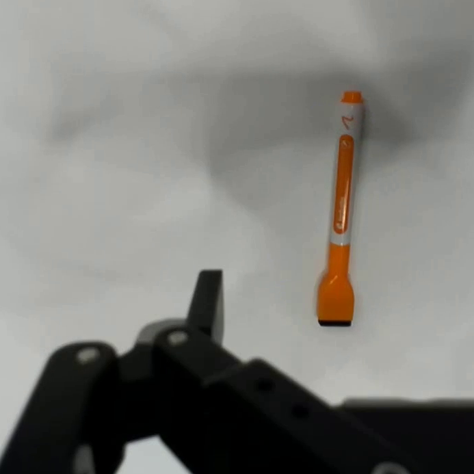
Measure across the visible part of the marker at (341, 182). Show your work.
Actual size: about 12.5 cm
Opposite edges: (334, 325), (346, 92)
Size in the image = sqrt((346 - 334)^2 + (325 - 92)^2) = 233 px
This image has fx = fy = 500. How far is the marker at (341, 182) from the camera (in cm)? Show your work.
Depth = focal length * actual size / size in the image = 500 * 12.5 / 233 = 26.8 cm
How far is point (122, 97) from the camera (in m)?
0.25
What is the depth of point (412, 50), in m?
0.24
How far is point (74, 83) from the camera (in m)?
0.25
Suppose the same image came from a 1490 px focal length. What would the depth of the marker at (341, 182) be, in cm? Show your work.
Depth = focal length * actual size / size in the image = 1490 * 12.5 / 233 = 79.9 cm
